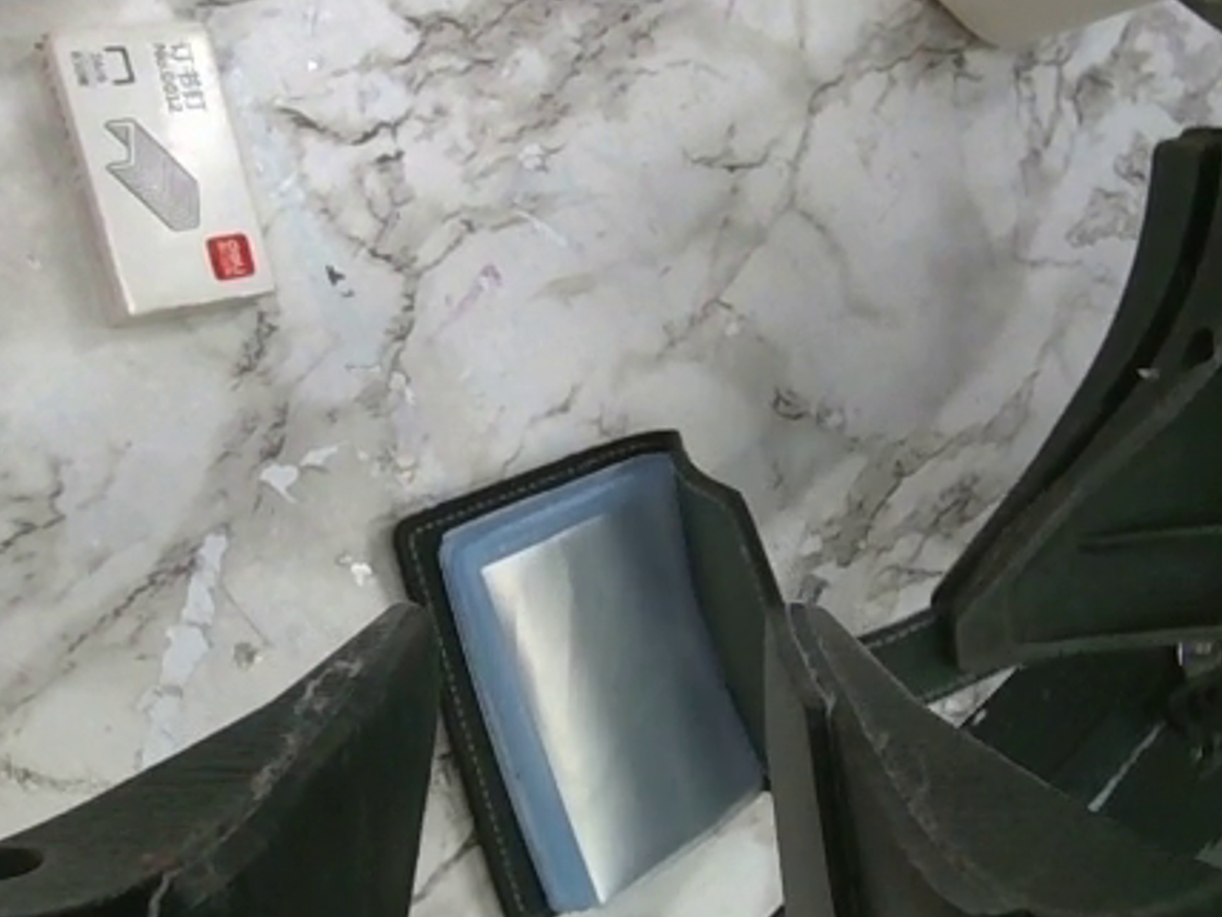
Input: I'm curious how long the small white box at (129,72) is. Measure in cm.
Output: The actual length of the small white box at (129,72) is close to 5.3 cm.
